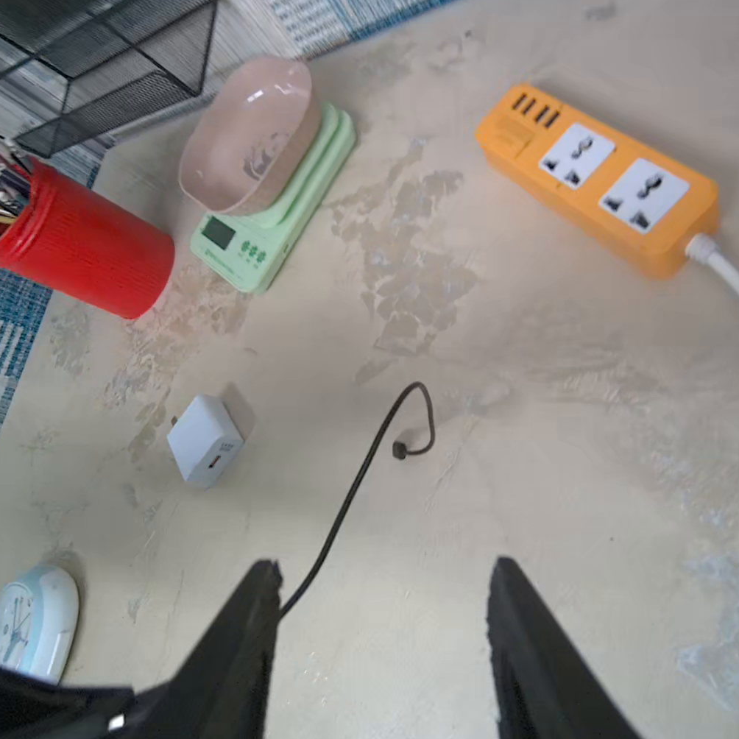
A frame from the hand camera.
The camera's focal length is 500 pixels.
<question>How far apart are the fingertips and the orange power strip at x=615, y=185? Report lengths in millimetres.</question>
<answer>267 mm</answer>
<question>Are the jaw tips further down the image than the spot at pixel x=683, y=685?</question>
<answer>No</answer>
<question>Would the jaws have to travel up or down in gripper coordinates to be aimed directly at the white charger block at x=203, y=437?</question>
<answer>Down</answer>
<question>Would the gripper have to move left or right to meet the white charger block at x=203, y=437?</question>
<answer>Left</answer>
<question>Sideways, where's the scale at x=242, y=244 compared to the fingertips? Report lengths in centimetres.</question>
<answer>Left by 14.0 cm</answer>
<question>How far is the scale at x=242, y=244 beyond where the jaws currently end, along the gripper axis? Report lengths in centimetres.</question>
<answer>39.3 cm</answer>
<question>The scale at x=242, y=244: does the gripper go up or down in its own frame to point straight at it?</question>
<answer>Down</answer>
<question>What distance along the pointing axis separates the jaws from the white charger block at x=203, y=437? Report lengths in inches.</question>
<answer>10.2 in</answer>
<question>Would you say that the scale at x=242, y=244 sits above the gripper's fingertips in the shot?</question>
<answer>Yes</answer>
